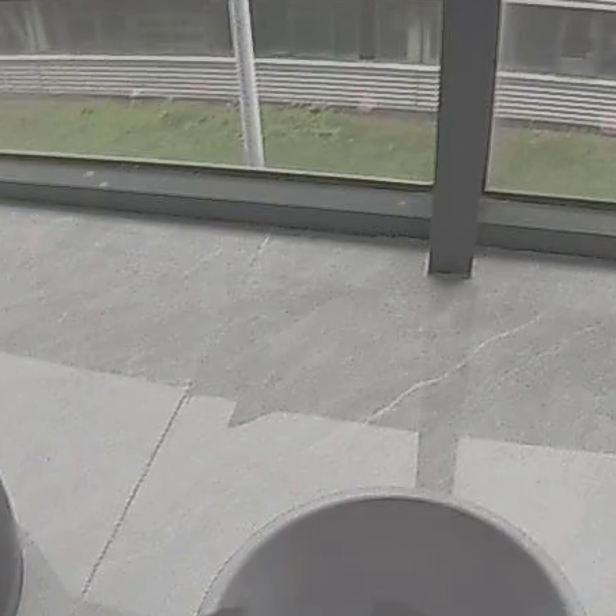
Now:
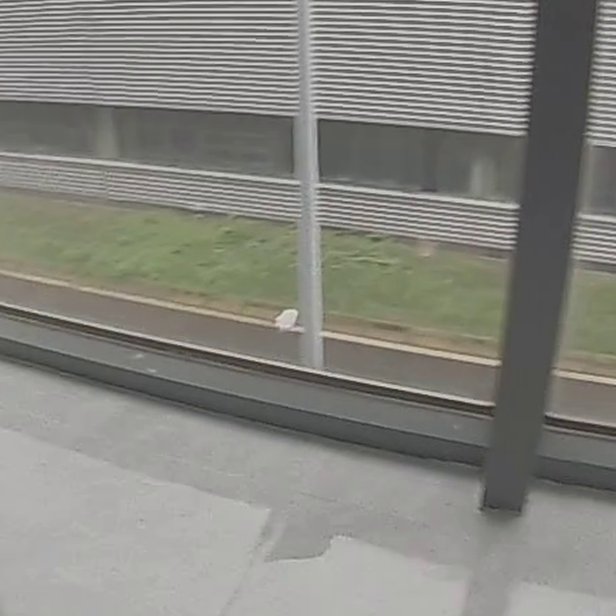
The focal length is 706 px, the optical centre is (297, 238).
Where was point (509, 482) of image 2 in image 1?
[454, 248]
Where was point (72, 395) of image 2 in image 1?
[26, 218]
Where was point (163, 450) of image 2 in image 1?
[120, 253]
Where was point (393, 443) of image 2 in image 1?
[341, 225]
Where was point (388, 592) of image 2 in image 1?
[346, 348]
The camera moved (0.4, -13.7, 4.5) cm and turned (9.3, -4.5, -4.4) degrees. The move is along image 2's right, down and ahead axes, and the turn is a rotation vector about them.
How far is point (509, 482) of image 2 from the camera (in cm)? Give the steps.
Match in image 1: (454, 248)
Lens distortion: too large to triangulate
Estimated depth ≈ 87.2 cm
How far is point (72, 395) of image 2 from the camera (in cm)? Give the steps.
Match in image 1: (26, 218)
Lens distortion: too large to triangulate
Estimated depth ≈ 113.9 cm
